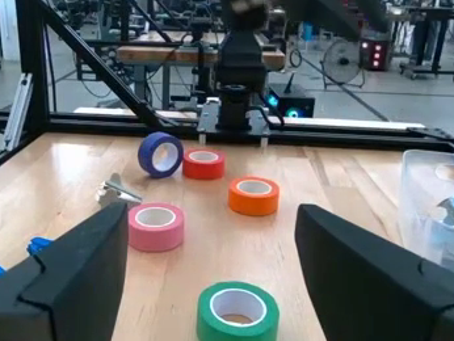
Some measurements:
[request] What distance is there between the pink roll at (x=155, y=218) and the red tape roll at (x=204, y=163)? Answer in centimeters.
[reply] It's about 15.9 centimeters.
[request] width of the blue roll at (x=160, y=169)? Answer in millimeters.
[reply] Roughly 62 millimeters.
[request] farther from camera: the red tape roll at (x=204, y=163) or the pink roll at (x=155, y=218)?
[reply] The red tape roll lies farther out.
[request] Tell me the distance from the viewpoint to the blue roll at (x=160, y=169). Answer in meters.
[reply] The depth is 0.595 meters.
